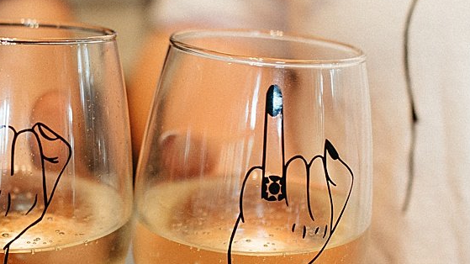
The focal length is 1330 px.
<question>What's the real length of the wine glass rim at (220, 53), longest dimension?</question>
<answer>about 7 cm</answer>
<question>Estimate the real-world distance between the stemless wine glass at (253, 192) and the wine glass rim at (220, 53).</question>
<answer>about 5 cm</answer>
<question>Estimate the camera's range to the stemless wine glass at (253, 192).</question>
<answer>about 46 cm</answer>
